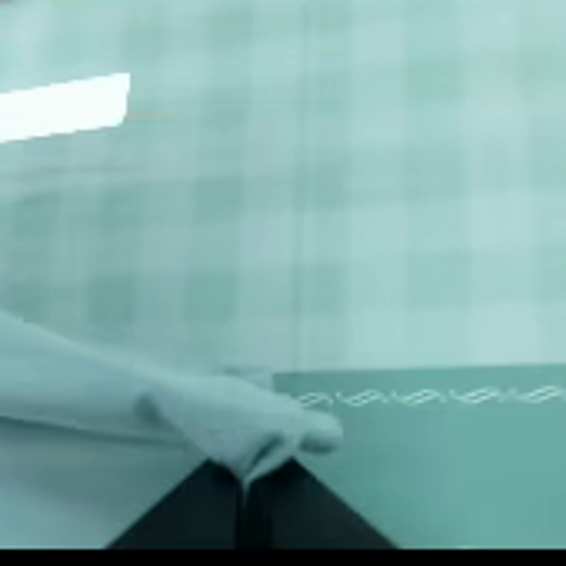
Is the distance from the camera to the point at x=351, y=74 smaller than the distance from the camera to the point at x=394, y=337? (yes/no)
no
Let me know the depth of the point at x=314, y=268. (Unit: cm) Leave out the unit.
53.8
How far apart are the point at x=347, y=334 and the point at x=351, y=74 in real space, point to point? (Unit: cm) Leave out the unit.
20.9
